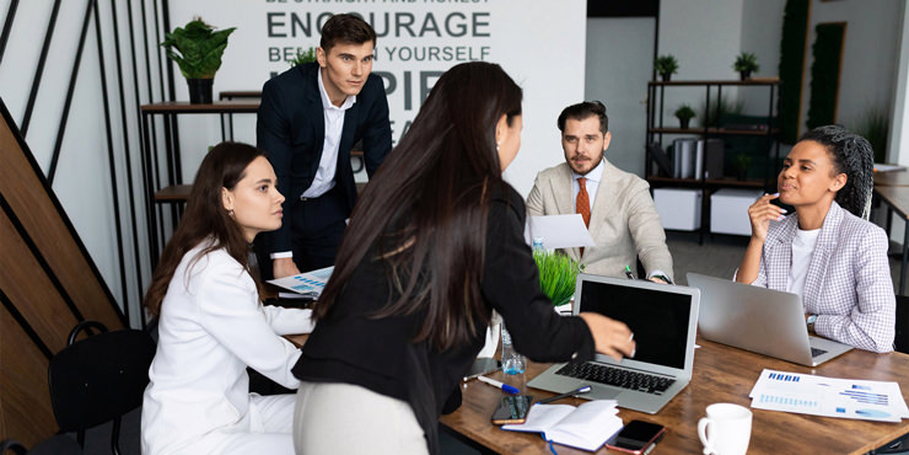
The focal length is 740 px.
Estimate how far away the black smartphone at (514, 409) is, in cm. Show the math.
Edge pixels: (494, 410), (530, 409)
Real span across the view ≈ 7.6 cm
Span in pixels = √((530 - 494)² + (410 - 409)²) = 36 px
Depth = focal length × real span / span in pixels = 740 × 7.6 / 36 = 156.2 cm
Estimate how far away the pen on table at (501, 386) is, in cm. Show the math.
Edge pixels: (477, 377), (519, 393)
Real span across the view ≈ 10.8 cm
Span in pixels = √((519 - 477)² + (393 - 377)²) = 45 px
Depth = focal length × real span / span in pixels = 740 × 10.8 / 45 = 177.6 cm
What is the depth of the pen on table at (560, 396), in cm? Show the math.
Edge pixels: (539, 404), (591, 387)
Real span across the view ≈ 12.6 cm
Span in pixels = √((591 - 539)² + (404 - 387)²) = 55 px
Depth = focal length × real span / span in pixels = 740 × 12.6 / 55 = 169.5 cm
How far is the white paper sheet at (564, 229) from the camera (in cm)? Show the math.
Edge pixels: (525, 233), (588, 230)
Real span across the view ≈ 21.5 cm
Span in pixels = √((588 - 525)² + (233 - 230)²) = 63 px
Depth = focal length × real span / span in pixels = 740 × 21.5 / 63 = 252.5 cm
